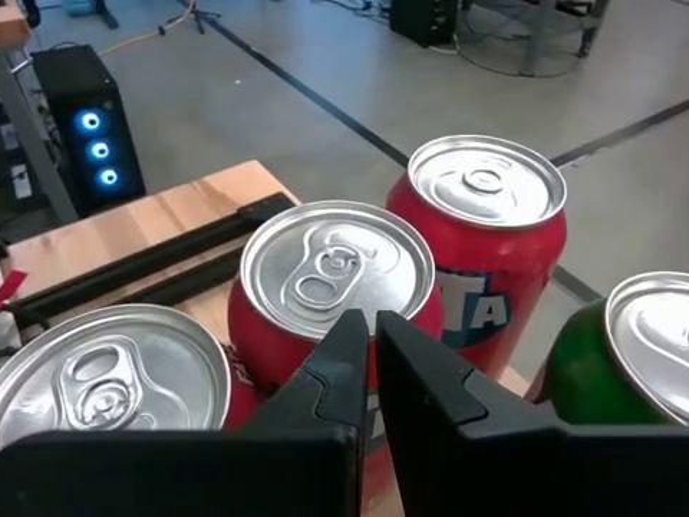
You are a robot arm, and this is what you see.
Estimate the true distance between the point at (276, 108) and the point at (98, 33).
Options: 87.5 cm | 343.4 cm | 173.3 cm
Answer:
173.3 cm
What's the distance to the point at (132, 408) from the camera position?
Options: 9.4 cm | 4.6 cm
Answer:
9.4 cm
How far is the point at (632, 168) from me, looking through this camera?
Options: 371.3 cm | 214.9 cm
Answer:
214.9 cm
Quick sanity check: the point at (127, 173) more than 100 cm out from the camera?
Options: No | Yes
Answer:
Yes
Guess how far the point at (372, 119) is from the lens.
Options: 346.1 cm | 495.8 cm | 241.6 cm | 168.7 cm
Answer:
241.6 cm
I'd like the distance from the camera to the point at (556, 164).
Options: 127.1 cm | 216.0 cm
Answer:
216.0 cm
